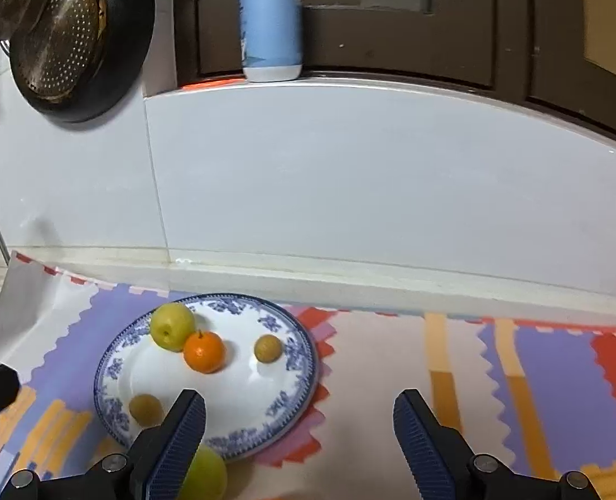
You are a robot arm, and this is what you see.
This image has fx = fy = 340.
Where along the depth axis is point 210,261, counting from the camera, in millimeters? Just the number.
401
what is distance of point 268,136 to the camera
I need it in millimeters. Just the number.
323
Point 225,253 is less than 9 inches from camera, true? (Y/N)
N.
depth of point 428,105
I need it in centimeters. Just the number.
28.4
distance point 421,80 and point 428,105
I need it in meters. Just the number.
0.072
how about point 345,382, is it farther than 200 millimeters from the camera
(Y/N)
Y.
